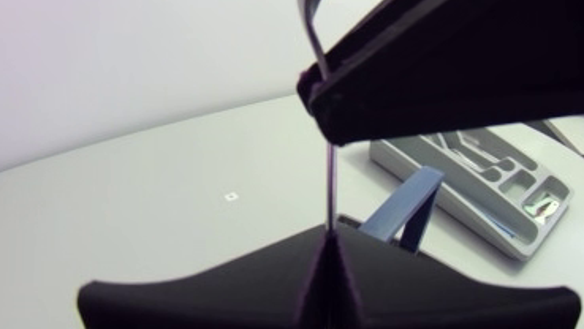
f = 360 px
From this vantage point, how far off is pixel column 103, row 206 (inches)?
18.8 inches
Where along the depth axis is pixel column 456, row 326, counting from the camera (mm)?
40 millimeters
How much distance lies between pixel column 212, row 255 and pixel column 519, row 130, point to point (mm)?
844 millimeters
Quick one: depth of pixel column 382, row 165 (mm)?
624 millimeters
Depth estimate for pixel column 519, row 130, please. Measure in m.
0.832 meters
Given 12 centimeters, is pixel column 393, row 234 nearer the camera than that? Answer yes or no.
No
